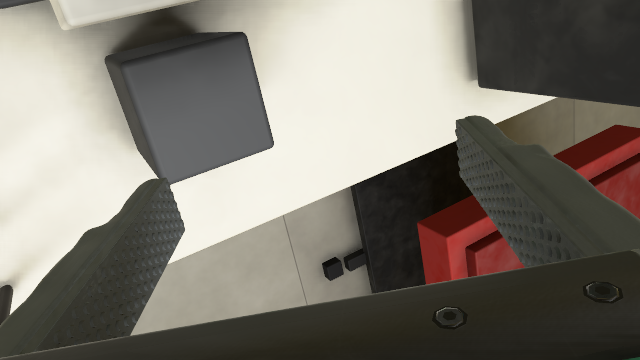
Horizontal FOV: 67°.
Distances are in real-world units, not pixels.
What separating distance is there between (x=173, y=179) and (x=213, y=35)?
93 mm

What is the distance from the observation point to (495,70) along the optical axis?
46.5 centimetres

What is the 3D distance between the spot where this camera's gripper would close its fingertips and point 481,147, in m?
0.065

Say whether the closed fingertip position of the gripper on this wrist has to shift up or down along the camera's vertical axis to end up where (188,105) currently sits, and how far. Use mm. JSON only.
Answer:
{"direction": "up", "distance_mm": 42}

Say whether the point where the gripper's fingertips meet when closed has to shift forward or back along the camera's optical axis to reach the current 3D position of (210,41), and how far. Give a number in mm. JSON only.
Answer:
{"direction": "forward", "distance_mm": 90}

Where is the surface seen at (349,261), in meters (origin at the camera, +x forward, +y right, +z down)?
(1.405, 0.086, 0.238)

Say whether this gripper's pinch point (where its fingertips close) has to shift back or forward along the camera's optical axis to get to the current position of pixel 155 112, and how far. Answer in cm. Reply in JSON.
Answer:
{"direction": "forward", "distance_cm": 8.5}

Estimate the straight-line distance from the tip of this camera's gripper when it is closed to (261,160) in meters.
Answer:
0.238

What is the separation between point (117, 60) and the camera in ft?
0.914

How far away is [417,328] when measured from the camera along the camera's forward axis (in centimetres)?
6.6

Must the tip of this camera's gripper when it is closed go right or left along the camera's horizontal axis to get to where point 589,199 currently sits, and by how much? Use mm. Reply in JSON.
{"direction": "right", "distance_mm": 62}

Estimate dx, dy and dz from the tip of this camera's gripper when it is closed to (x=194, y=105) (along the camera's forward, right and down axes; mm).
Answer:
(94, -71, -42)

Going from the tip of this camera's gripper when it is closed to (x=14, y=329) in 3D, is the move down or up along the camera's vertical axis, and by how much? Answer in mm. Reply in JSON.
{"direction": "down", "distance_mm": 34}

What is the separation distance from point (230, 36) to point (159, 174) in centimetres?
9.1

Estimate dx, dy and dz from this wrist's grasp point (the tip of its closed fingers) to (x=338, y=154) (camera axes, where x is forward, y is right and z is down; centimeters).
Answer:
(26.9, 2.0, -2.3)

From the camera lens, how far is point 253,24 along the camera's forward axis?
38.5 cm

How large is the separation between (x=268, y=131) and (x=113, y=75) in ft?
0.354

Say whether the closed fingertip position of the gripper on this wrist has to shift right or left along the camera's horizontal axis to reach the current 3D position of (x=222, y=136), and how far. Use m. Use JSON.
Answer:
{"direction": "left", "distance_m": 0.057}

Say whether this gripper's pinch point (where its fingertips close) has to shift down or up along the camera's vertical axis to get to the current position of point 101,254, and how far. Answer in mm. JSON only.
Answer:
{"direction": "down", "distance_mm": 22}

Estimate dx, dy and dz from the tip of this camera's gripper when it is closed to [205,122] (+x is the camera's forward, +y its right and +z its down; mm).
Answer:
(100, -66, -33)
